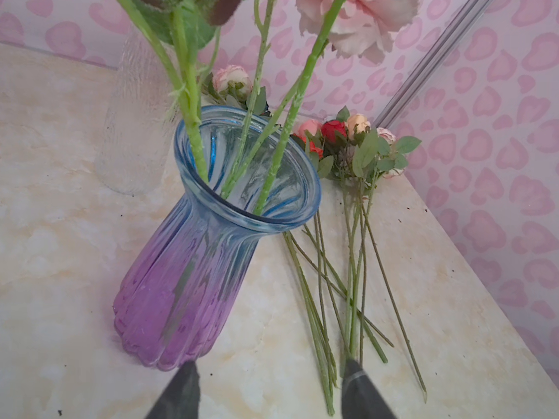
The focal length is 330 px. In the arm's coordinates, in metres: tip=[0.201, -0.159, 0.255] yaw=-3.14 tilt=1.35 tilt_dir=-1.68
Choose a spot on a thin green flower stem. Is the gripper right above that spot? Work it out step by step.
Thin green flower stem: pixel (278, 155)
Spot straight below the gripper: below the image
Error right in the image: about 0.016 m
Error up in the image: about 0.130 m
Image right, in the arm's axes = (cos(yaw), sin(yaw)) = (cos(-3.14), sin(-3.14)) = (-1.000, -0.002)
Image up, in the arm's axes = (-sin(yaw), cos(yaw)) = (0.002, -1.000)
Move = error right * image right + error up * image up = 0.016 * (-1.000, -0.002) + 0.130 * (0.002, -1.000) = (-0.016, -0.130) m
Target = tip + move = (0.201, -0.159) + (-0.016, -0.130) = (0.185, -0.289) m
Length of the move = sqrt((-0.016)^2 + (-0.130)^2) = 0.131 m
Lined up (within 0.02 m)? 0.131 >= 0.02, so no
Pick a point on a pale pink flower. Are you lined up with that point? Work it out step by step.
Pale pink flower: pixel (381, 6)
Spot straight below the gripper: below the image
Error right in the image: about 0.029 m
Error up in the image: about 0.150 m
Image right, in the arm's axes = (cos(yaw), sin(yaw)) = (cos(-3.14), sin(-3.14)) = (-1.000, -0.002)
Image up, in the arm's axes = (-sin(yaw), cos(yaw)) = (0.002, -1.000)
Move = error right * image right + error up * image up = 0.029 * (-1.000, -0.002) + 0.150 * (0.002, -1.000) = (-0.029, -0.150) m
Target = tip + move = (0.201, -0.159) + (-0.029, -0.150) = (0.172, -0.309) m
Length of the move = sqrt((-0.029)^2 + (-0.150)^2) = 0.153 m
Lined up (within 0.02 m)? 0.153 >= 0.02, so no
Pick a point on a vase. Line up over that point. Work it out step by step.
Vase: pixel (182, 281)
Spot straight below the gripper: below the image
Error right in the image: about -0.004 m
Error up in the image: about 0.106 m
Image right, in the arm's axes = (cos(yaw), sin(yaw)) = (cos(-3.14), sin(-3.14)) = (-1.000, -0.002)
Image up, in the arm's axes = (-sin(yaw), cos(yaw)) = (0.002, -1.000)
Move = error right * image right + error up * image up = -0.004 * (-1.000, -0.002) + 0.106 * (0.002, -1.000) = (0.004, -0.106) m
Target = tip + move = (0.201, -0.159) + (0.004, -0.106) = (0.205, -0.265) m
Length of the move = sqrt(0.004^2 + (-0.106)^2) = 0.106 m
Lined up before the move (within 0.02 m)? 0.106 >= 0.02, so no
